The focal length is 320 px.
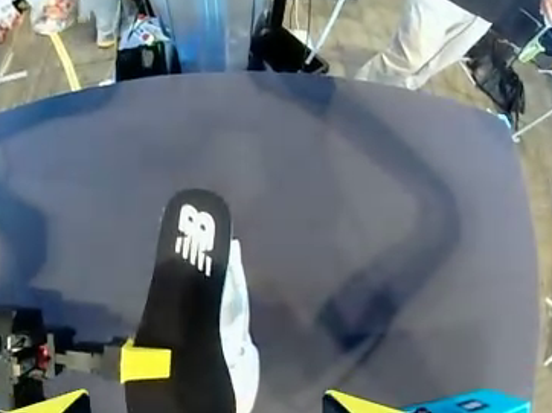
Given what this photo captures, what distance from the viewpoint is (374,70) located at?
117.9 centimetres

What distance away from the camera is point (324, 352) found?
1.561ft

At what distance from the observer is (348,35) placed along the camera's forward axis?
1.724 meters

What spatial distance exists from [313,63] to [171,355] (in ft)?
4.118

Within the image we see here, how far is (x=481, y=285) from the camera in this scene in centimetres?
56.3

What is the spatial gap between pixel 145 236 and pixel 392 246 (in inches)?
16.61

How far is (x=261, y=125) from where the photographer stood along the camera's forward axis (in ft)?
1.884

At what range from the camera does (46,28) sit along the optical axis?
147.7 cm

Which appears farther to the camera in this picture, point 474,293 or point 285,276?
point 474,293

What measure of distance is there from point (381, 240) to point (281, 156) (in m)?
0.226

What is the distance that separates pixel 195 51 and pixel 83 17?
4.735 ft

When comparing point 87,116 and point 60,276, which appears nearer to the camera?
point 60,276

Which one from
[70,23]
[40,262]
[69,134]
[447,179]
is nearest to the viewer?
[40,262]

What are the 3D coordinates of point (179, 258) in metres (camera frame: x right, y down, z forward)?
(-0.074, 0.039, 0.237)

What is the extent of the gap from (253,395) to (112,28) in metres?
1.870

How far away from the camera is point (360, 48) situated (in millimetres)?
1704

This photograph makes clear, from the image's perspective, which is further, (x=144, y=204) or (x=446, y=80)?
(x=446, y=80)

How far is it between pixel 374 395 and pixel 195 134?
547 millimetres

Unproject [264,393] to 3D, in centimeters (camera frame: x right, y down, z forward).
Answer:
(-0.8, 28.8, 44.2)

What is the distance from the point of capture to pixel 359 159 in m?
0.586

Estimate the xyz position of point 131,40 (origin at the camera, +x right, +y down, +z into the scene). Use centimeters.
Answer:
(-52.7, -70.9, 109.8)

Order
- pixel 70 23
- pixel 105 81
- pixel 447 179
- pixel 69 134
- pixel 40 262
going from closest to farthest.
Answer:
1. pixel 40 262
2. pixel 69 134
3. pixel 447 179
4. pixel 105 81
5. pixel 70 23

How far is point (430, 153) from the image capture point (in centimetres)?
62.5
